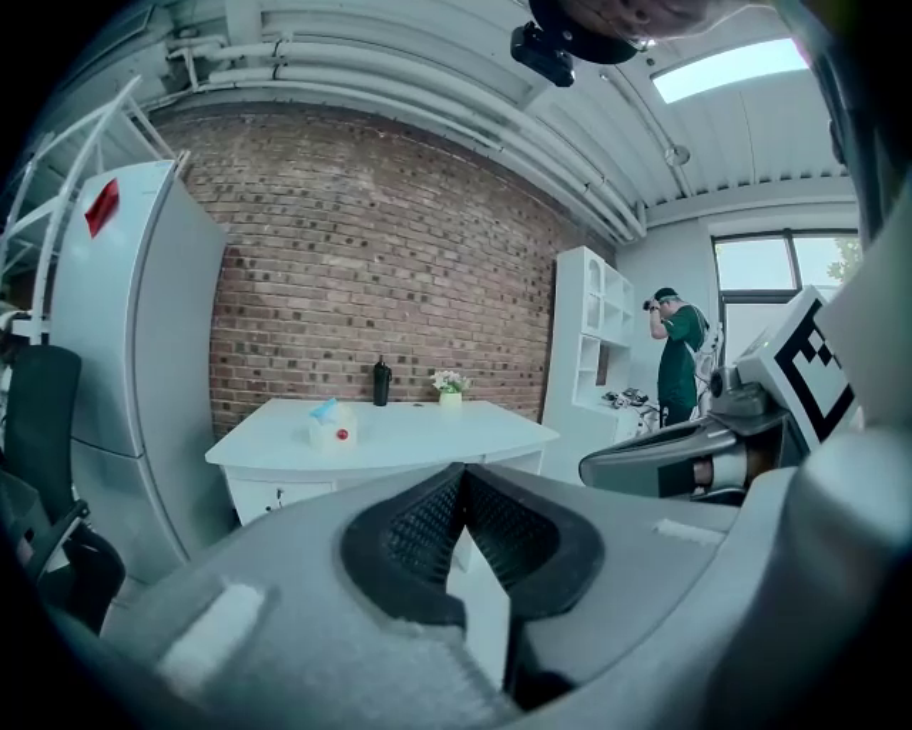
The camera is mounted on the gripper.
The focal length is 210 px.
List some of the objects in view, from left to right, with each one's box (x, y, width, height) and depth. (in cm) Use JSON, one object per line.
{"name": "white tissue box", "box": [309, 403, 49, 48], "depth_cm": 51.5}
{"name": "black bottle", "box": [373, 356, 19, 50], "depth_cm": 97.1}
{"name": "white flower pot", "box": [439, 392, 24, 16], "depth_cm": 110.9}
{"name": "white shelf cabinet", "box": [542, 247, 95, 238], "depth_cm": 142.4}

